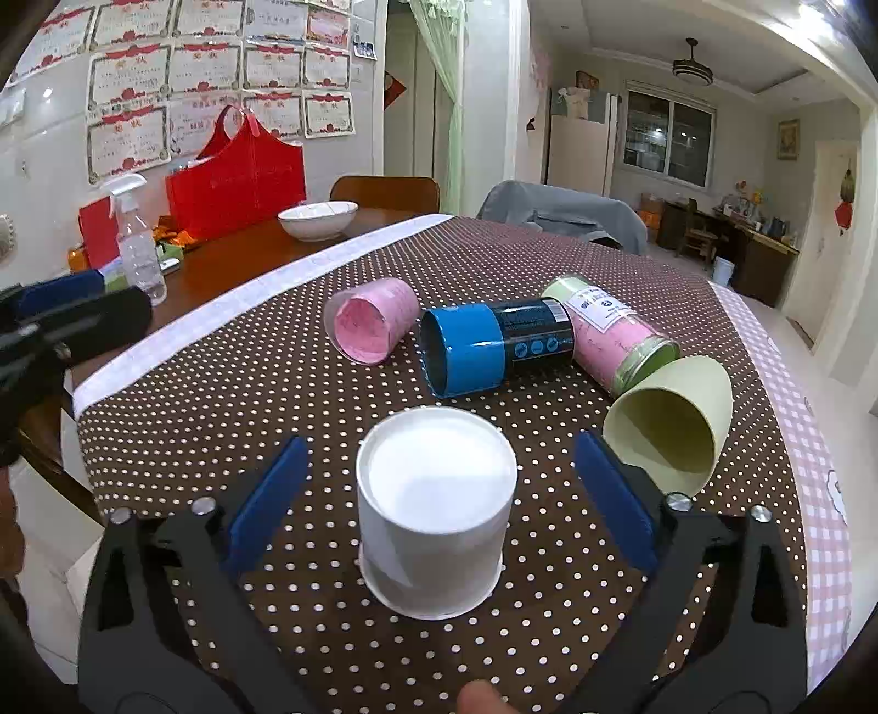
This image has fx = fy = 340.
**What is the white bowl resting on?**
A brown wooden table

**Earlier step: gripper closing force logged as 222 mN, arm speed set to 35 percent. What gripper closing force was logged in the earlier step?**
The logged gripper closing force was 222 mN.

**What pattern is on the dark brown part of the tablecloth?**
White polka dots

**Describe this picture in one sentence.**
A gripper with blue pads is held open around a white cup-like container on a cloth-covered table, with several other containers lying on their sides behind it in a home.

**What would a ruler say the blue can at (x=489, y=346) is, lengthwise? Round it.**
about 12 centimetres

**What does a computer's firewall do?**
Filters network traffic

